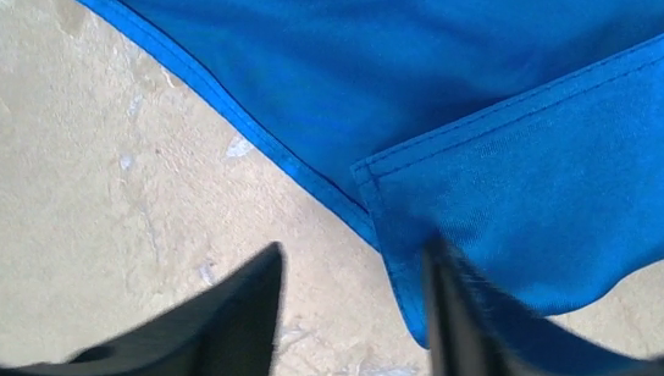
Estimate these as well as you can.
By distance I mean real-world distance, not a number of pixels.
point (291, 303) to point (659, 216) straight line - 13.5 cm
straight-line distance point (137, 44) to point (339, 18) - 6.2 cm
estimated depth of point (634, 75) - 13.3 cm
camera range to point (591, 253) - 15.3 cm
depth margin point (291, 303) over point (339, 18) - 6.3 cm
point (659, 216) camera distance - 14.8 cm
point (137, 44) depth - 16.2 cm
